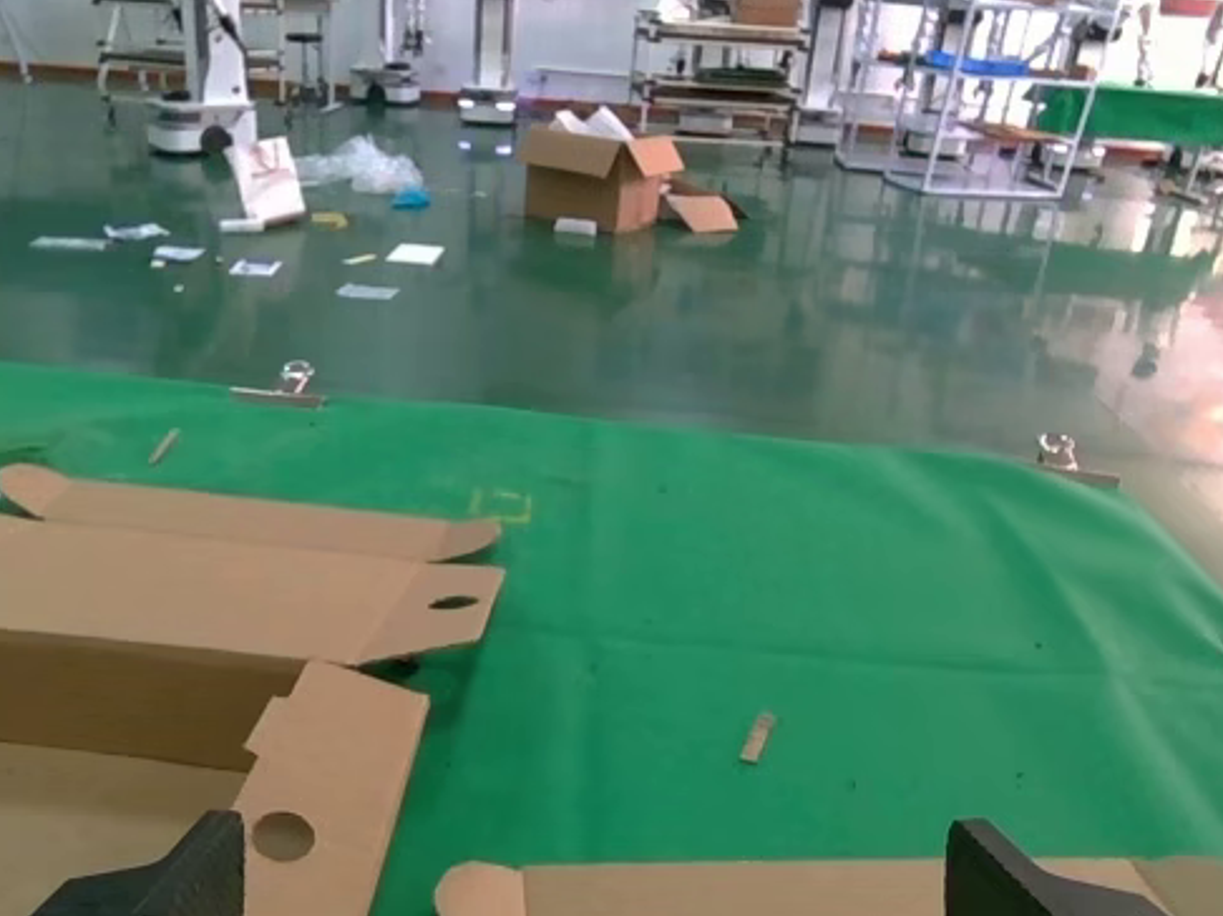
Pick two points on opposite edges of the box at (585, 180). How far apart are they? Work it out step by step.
Actual size ≈ 56.8 cm
Edges: (527, 175), (660, 187)
Apparent size = √((660 − 527)² + (187 − 175)²) = 134 px
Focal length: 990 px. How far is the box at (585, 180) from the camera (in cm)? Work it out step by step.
Depth = focal length × actual size ÷ apparent size = 990 × 56.8 ÷ 134 = 419.6 cm
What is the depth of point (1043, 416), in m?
2.709
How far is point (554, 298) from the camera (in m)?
3.398
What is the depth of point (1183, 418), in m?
2.757
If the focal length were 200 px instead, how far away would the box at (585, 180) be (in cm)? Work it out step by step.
Depth = focal length × actual size ÷ apparent size = 200 × 56.8 ÷ 134 = 84.8 cm
